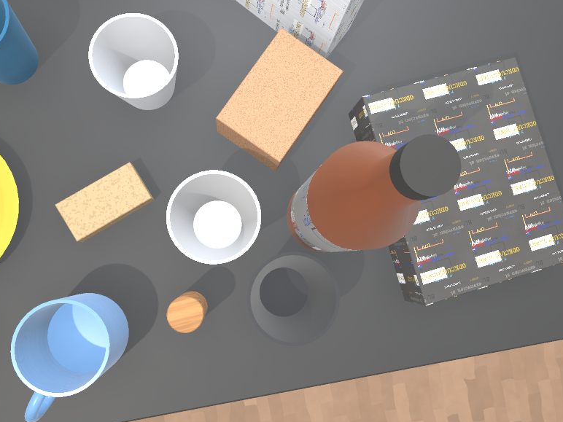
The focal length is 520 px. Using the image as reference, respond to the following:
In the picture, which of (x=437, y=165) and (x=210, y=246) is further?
(x=210, y=246)

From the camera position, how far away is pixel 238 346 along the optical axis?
0.525 m

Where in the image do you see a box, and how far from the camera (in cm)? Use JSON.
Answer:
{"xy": [104, 202], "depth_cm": 50.5}

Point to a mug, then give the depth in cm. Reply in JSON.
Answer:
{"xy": [67, 347], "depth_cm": 50.6}

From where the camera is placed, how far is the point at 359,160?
1.064 ft

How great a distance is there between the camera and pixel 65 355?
505 mm

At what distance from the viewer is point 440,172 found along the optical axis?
0.246m

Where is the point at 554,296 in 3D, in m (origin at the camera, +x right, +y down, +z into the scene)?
(0.295, 0.092, 0.560)

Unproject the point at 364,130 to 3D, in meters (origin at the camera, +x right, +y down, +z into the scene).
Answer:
(0.083, -0.080, 0.519)

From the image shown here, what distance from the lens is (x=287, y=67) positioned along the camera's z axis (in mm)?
499

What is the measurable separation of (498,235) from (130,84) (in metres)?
0.397

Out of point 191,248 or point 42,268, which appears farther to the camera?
point 42,268

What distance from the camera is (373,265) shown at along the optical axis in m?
0.545

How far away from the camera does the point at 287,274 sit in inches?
20.94

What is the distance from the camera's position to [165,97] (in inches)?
20.00

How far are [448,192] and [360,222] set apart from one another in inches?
7.96

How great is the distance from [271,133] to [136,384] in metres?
0.281

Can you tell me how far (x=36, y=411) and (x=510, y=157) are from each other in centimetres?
48.8
